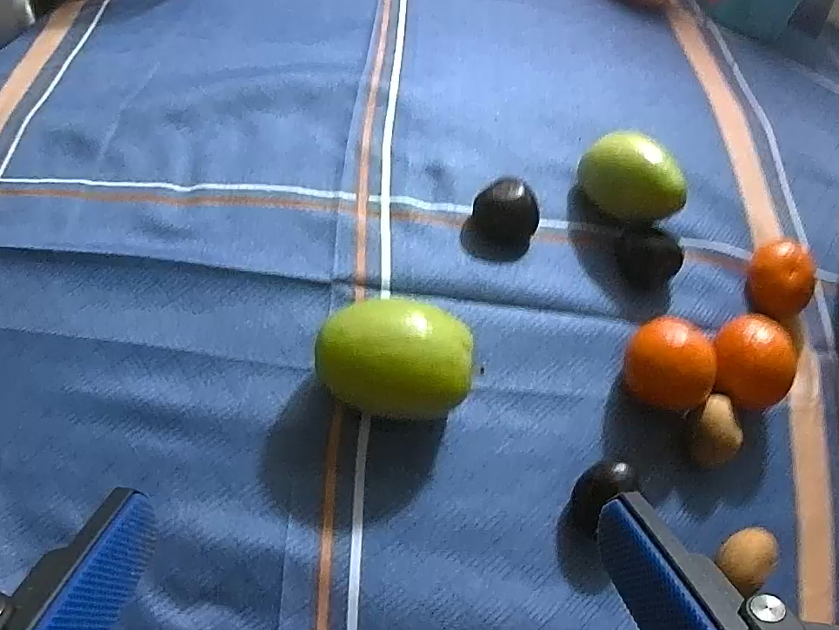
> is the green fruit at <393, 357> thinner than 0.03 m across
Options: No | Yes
No
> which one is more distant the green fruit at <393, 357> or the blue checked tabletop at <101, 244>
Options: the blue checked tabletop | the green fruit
the blue checked tabletop
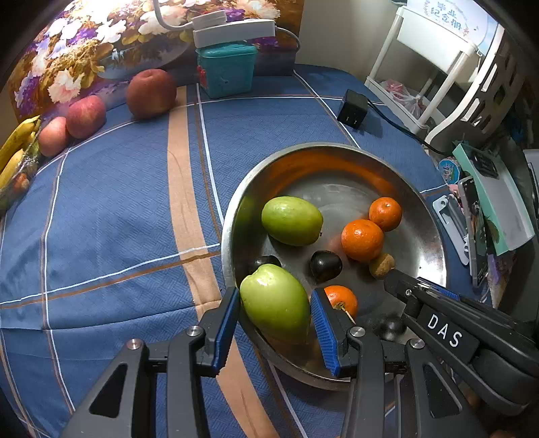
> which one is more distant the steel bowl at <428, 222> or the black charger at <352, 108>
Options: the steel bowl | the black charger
the black charger
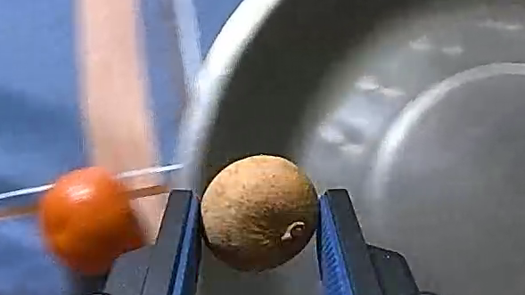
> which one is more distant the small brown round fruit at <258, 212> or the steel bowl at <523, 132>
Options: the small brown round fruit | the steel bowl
the steel bowl
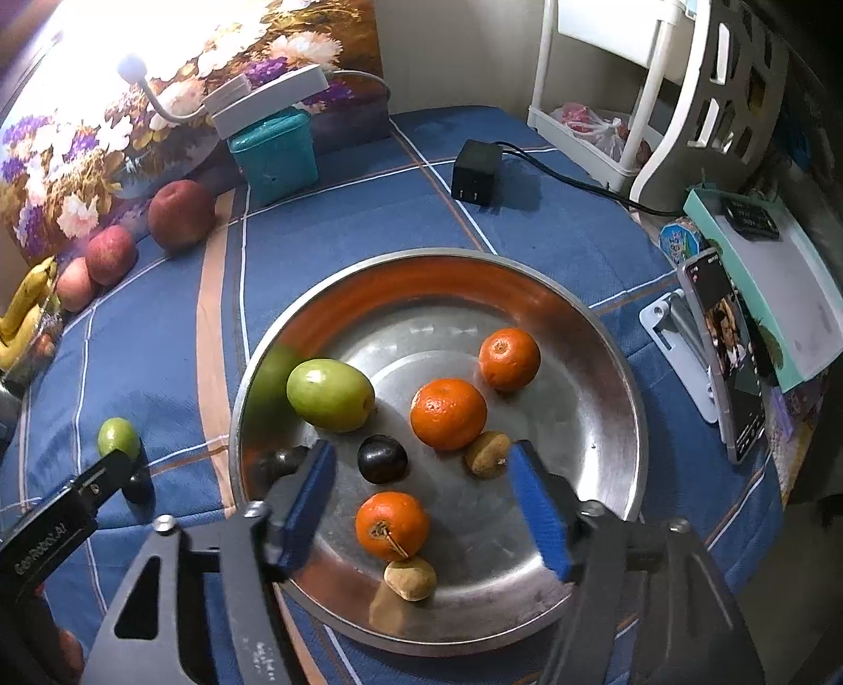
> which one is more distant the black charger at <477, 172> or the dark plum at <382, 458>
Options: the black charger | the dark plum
the black charger
